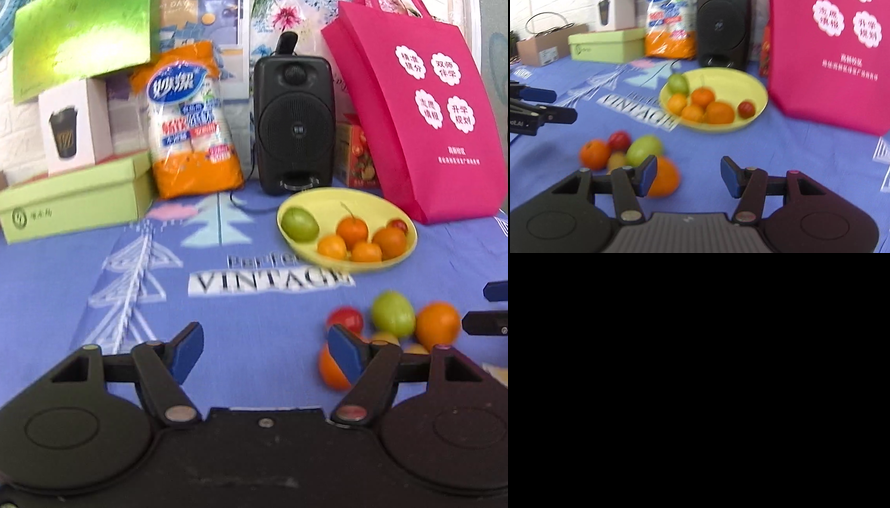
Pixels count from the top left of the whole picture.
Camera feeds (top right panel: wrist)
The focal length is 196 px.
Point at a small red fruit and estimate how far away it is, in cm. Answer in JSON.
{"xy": [747, 108], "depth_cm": 27.8}
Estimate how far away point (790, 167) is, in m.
0.208
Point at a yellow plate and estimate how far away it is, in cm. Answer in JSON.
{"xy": [756, 93], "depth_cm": 32.8}
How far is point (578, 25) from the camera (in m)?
0.668
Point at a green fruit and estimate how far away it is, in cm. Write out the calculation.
Pixel: (678, 83)
Edges: (667, 81), (689, 86)
Apparent size = sqrt((689 - 667)**2 + (86 - 81)**2) = 23 px
Actual size ~ 4.1 cm
Distance = focal length * actual size / apparent size = 196 * 4.1 / 23 = 34.9 cm
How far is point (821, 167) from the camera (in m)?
0.198
